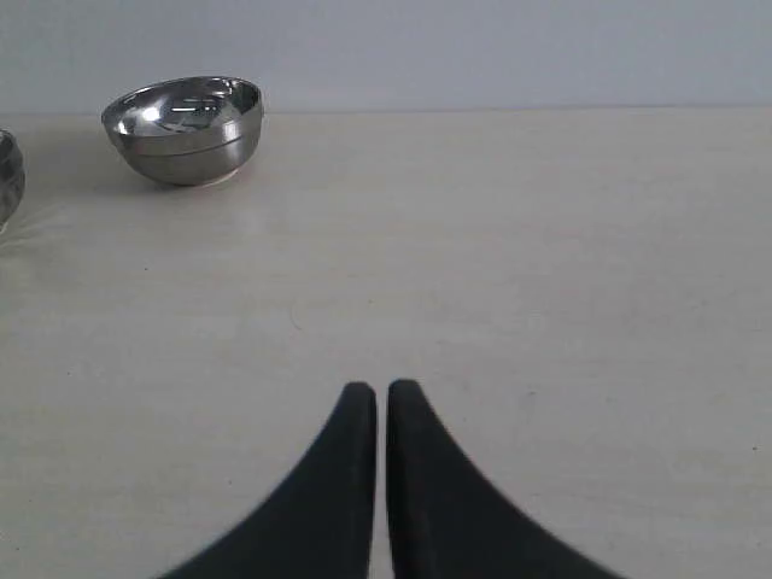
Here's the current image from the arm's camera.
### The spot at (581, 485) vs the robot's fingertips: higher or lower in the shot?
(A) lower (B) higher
A

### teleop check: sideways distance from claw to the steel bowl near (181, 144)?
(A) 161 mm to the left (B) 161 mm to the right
A

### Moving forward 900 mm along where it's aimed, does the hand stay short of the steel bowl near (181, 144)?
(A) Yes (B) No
B

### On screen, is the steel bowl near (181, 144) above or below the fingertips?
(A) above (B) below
A

